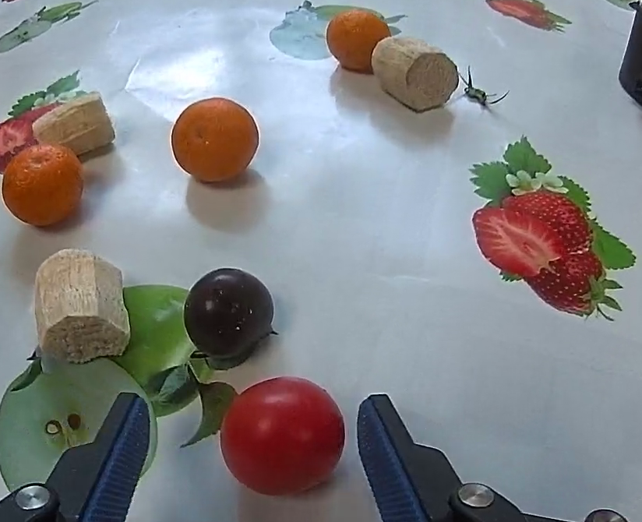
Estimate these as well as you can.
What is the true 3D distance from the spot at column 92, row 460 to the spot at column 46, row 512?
18 mm

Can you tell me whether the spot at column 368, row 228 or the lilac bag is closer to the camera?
not in the image

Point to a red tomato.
column 283, row 434

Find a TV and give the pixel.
not in the image

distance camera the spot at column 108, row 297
142 mm

